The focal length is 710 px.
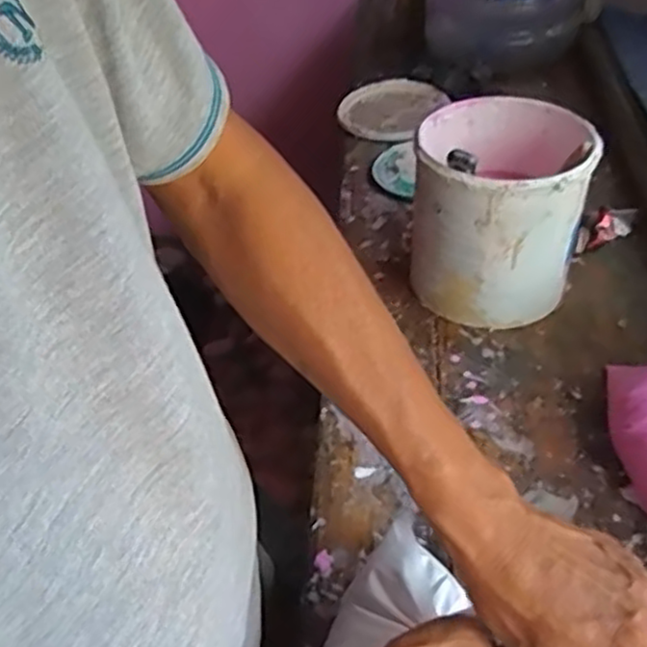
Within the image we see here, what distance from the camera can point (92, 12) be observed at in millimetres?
253

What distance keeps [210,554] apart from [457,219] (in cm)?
49.7

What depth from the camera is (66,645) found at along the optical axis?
26.1 centimetres

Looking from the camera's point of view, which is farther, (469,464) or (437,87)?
(437,87)

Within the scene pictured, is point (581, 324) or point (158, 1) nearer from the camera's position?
point (158, 1)

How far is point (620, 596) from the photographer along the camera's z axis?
33.3 cm

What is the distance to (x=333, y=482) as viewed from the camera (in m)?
0.65

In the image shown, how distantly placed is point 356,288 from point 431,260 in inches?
17.51

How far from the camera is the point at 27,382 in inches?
9.25

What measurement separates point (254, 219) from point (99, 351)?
0.389ft

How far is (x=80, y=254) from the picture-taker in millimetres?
240

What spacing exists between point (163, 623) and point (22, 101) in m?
0.20

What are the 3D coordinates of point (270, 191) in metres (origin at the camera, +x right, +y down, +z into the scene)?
(-0.026, -0.065, 0.349)

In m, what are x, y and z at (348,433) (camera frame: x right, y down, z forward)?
(0.023, 0.107, 0.695)

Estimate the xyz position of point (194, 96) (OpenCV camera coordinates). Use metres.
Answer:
(-0.057, -0.099, 0.306)

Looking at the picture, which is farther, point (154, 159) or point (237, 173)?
point (237, 173)

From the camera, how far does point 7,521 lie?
0.795 feet

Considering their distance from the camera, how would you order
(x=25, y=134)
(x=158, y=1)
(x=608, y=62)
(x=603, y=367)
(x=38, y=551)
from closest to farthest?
(x=25, y=134)
(x=38, y=551)
(x=158, y=1)
(x=603, y=367)
(x=608, y=62)

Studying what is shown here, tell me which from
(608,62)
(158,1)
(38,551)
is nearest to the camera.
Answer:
(38,551)

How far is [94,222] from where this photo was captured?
0.781 ft

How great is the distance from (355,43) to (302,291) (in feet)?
4.71

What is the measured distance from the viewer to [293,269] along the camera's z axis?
1.143 feet

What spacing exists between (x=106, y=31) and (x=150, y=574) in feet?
0.69
